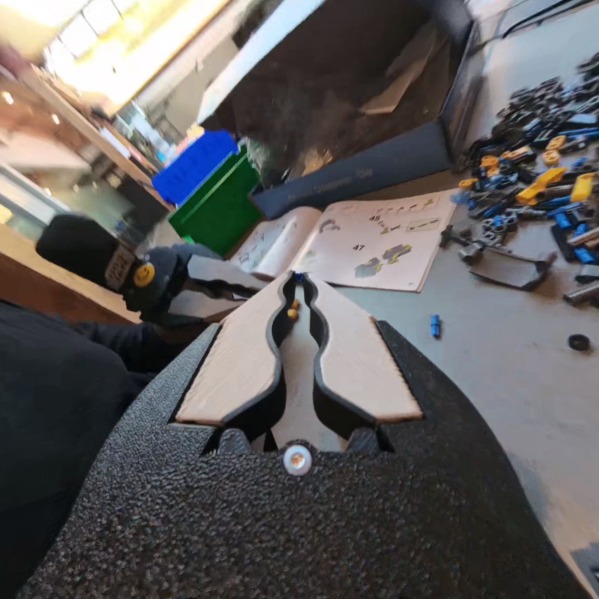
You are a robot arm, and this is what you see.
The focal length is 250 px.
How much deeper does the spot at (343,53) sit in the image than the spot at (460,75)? Approx. 6.7 cm
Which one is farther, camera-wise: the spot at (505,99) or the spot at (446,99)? The spot at (505,99)
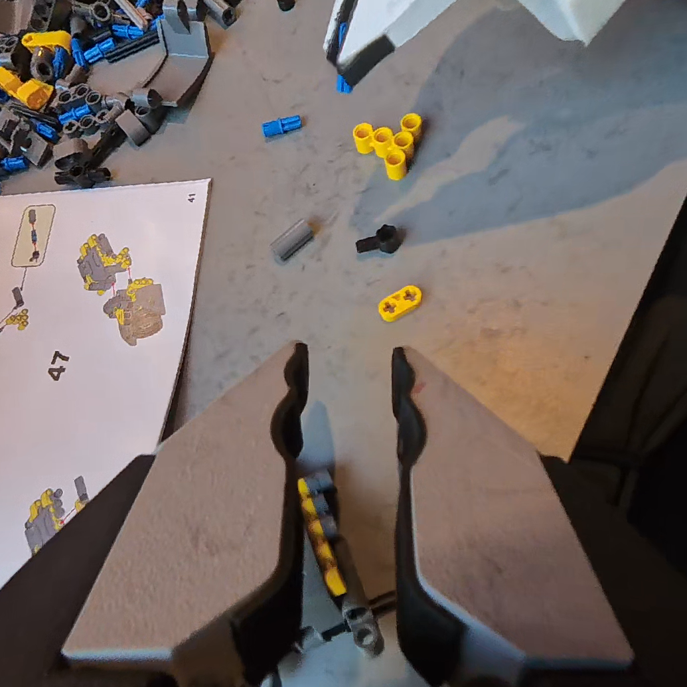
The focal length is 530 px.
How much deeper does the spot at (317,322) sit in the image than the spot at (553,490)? Approx. 11.1 cm
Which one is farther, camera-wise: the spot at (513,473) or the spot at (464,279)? The spot at (464,279)
